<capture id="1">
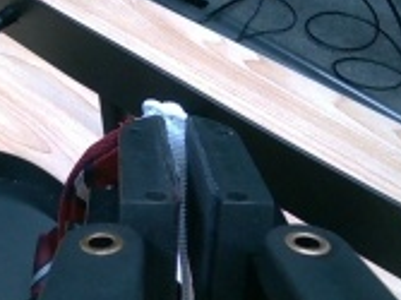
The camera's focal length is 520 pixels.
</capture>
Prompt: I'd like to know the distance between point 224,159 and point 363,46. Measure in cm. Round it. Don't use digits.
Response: One hundred forty-four centimetres.

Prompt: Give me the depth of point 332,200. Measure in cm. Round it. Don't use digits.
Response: Twelve centimetres.

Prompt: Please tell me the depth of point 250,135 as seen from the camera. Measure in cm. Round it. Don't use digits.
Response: Ten centimetres.

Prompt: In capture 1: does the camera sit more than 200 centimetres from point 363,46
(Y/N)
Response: N.

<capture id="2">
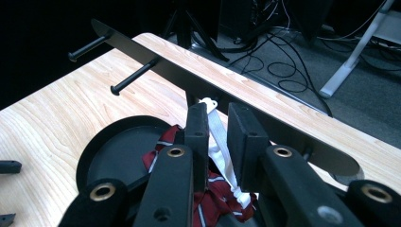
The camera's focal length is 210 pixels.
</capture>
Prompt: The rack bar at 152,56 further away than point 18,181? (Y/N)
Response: N.

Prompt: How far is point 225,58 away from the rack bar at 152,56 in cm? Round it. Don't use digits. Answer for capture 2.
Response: One hundred forty-one centimetres.

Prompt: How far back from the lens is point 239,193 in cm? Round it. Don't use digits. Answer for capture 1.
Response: Eight centimetres.

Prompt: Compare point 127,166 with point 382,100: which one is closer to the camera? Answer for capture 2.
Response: Point 127,166.

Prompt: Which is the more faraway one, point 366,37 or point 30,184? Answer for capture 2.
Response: Point 366,37.

